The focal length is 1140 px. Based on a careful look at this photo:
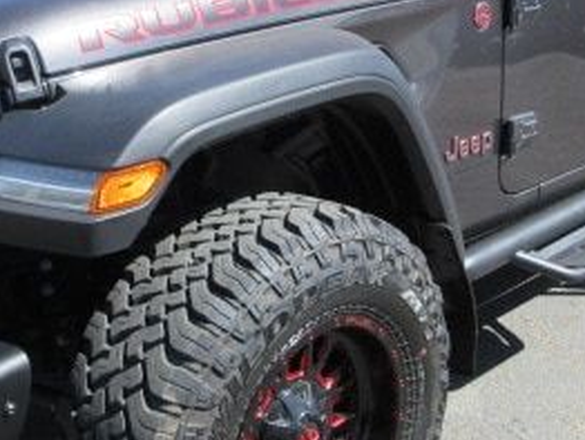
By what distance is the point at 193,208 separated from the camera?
2.54 meters

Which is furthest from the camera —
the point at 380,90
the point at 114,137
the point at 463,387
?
the point at 463,387

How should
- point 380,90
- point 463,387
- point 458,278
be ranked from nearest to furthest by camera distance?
point 380,90, point 458,278, point 463,387

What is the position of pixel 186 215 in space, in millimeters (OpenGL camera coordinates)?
(-231, 10, -2479)

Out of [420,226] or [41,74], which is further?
[420,226]

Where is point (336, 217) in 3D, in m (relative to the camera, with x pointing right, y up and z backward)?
(0.09, 0.01, -2.37)

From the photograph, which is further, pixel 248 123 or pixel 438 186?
pixel 438 186

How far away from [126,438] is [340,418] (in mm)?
685

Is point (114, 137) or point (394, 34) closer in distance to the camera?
point (114, 137)

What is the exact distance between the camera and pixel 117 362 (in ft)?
6.80

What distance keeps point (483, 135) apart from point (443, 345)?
65 centimetres

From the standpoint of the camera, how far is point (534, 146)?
321cm

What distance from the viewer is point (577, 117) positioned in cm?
335

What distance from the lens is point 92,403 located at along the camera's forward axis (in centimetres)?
207

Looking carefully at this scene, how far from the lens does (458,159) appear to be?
2.95m

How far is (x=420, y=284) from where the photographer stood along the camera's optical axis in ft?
8.33

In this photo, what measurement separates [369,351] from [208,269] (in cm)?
56

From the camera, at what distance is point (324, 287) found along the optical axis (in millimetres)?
2262

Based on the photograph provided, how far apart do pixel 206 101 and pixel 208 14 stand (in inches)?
10.8

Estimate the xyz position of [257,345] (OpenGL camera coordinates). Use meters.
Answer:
(-0.06, -0.23, -2.13)

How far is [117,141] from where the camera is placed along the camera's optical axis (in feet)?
6.48

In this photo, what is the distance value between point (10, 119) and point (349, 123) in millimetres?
846

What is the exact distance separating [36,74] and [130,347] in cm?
52
